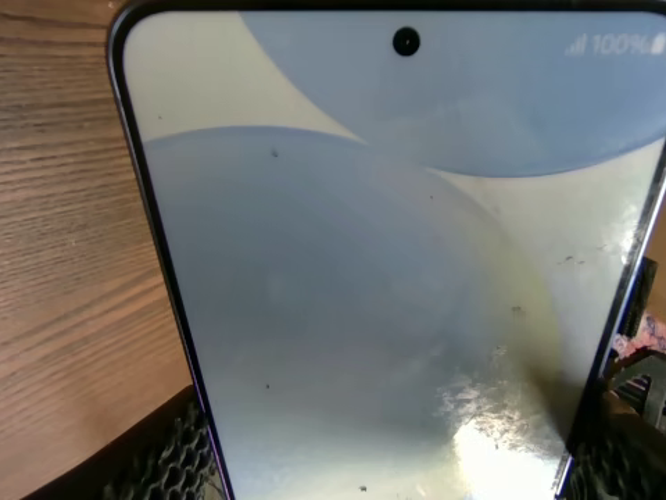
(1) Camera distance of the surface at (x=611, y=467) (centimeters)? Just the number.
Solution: 7.1
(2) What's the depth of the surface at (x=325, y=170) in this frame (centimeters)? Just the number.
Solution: 6.4
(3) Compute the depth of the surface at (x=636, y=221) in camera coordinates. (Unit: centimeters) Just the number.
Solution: 6.2
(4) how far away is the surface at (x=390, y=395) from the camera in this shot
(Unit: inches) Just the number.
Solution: 3.3
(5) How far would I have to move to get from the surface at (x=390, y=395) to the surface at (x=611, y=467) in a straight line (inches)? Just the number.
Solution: 1.5
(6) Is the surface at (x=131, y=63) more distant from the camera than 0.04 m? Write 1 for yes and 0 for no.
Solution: 1
